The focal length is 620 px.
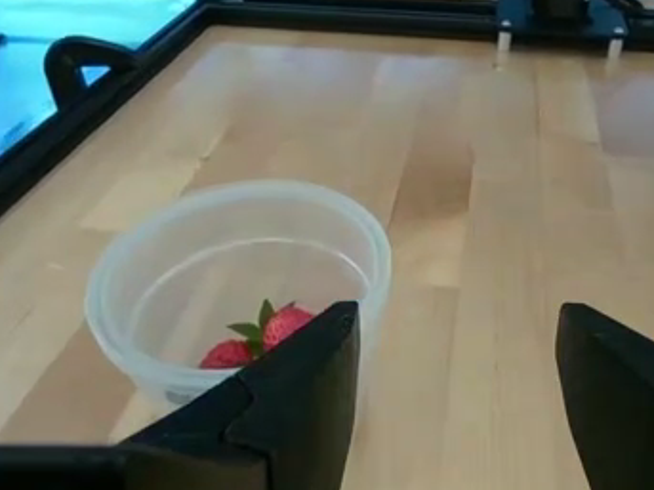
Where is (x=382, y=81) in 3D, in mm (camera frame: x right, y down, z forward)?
(50, -147, 548)

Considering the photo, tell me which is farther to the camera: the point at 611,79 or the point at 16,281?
the point at 611,79

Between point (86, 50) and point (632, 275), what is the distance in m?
0.458

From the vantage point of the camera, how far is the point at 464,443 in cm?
26.1

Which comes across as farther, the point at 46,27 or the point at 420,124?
the point at 46,27

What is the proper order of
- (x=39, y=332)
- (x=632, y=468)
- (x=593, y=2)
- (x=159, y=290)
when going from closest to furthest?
(x=632, y=468) < (x=159, y=290) < (x=39, y=332) < (x=593, y=2)

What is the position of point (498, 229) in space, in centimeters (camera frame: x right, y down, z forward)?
(10.7, -0.9, 37.3)

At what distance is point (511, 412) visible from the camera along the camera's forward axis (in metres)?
0.271

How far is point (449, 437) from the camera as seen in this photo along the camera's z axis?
0.265m

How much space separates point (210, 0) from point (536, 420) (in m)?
0.568

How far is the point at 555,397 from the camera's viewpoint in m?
0.275

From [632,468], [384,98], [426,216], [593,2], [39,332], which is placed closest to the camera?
[632,468]

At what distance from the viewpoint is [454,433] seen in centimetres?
26.6

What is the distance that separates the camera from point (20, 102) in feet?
7.670

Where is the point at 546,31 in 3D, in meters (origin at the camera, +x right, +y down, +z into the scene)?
(0.213, -0.208, 0.571)

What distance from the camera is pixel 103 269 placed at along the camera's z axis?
24.1 centimetres

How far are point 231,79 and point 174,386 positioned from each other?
0.408m

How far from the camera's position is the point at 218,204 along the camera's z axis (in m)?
0.268

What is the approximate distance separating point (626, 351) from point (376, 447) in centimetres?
20.0

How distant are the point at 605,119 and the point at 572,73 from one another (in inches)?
3.62

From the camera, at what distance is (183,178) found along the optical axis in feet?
1.435

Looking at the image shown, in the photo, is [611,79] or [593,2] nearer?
[611,79]

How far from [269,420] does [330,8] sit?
0.637 m
